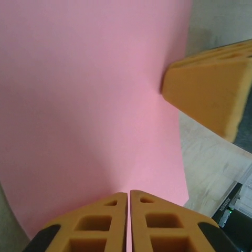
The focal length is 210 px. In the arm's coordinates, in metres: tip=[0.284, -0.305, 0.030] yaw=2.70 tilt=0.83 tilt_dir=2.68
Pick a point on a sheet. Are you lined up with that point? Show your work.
Sheet: pixel (75, 94)
Going straight down, the gripper lands at: (108, 185)
Offset right in the image ~ -0.013 m
Offset up in the image ~ 0.050 m
Image right, in the arm's axes = (cos(yaw), sin(yaw)) = (cos(2.70), sin(2.70)) = (-0.904, 0.427)
Image up, in the arm's axes = (-sin(yaw), cos(yaw)) = (-0.427, -0.904)
Move = offset right * image right + offset up * image up = -0.013 * (-0.904, 0.427) + 0.050 * (-0.427, -0.904) = (-0.010, -0.051) m
Target = tip + move = (0.284, -0.305) + (-0.010, -0.051) = (0.274, -0.356) m
Length of the move = sqrt((-0.010)**2 + (-0.051)**2) = 0.052 m
Lined up (within 0.02 m)? 0.052 >= 0.02, so no
